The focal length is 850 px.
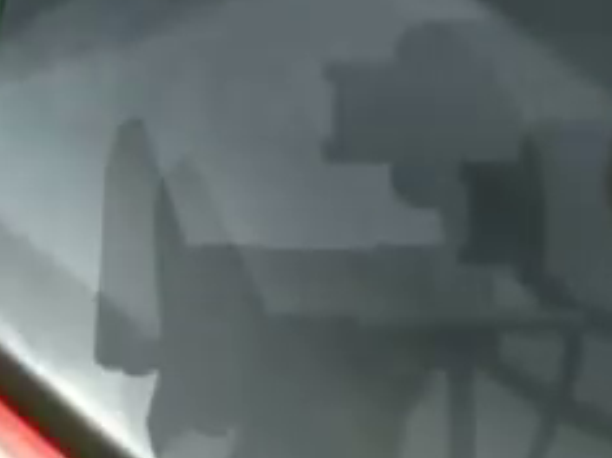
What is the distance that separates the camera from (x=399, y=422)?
8.59 inches

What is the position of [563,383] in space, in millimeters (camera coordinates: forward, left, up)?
(224, -64, -39)

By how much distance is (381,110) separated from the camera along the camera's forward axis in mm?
229

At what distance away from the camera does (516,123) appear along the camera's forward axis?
233 mm

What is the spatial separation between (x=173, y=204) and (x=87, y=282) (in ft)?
0.096

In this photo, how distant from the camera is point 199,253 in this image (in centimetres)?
21.8

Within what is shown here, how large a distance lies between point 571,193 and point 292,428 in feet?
0.310

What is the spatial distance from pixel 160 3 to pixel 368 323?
0.330ft

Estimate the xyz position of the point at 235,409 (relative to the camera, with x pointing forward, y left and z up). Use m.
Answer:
(0.214, 0.018, -0.045)

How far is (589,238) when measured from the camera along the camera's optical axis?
0.231 m

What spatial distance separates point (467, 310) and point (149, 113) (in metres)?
0.096

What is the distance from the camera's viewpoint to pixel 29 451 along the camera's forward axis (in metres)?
0.208

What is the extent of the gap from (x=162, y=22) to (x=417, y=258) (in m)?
0.092

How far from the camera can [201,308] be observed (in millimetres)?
216

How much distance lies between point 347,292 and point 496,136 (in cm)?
5.8

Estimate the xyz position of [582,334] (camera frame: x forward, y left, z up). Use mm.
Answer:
(227, -69, -26)

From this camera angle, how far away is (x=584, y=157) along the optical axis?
23.4cm

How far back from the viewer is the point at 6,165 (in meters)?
0.214
